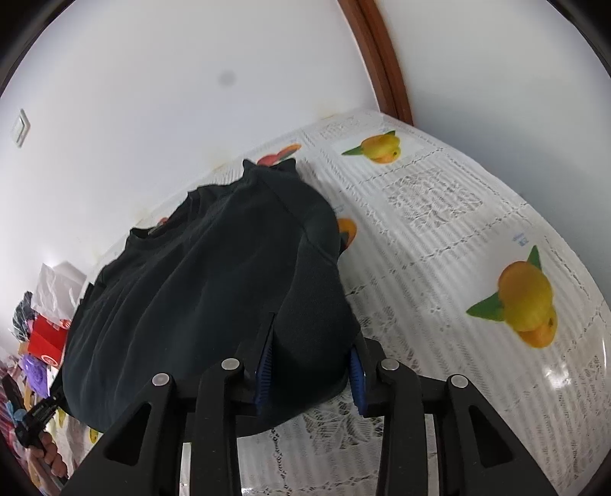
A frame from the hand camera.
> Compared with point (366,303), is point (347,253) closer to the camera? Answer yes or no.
no
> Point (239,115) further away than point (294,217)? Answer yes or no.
yes
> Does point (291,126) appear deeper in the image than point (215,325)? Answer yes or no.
yes
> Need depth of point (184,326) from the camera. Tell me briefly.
The distance between the lens and point (184,326) is 0.151 metres.
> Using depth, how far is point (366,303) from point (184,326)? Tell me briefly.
The actual distance between point (366,303) and point (184,326) is close to 0.132 metres.
